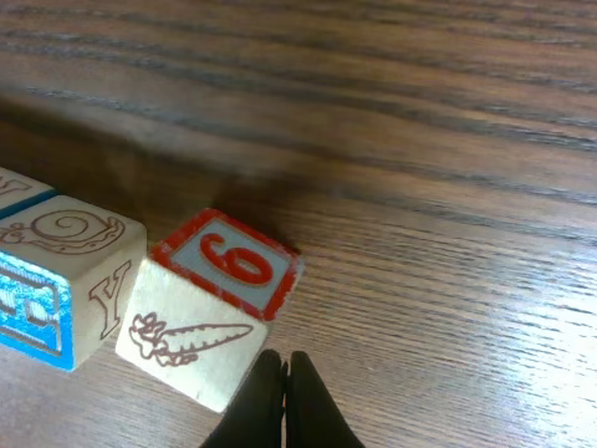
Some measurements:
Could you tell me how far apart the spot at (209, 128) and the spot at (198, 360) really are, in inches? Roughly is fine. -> 2in
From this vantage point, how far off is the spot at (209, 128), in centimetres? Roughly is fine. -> 10cm
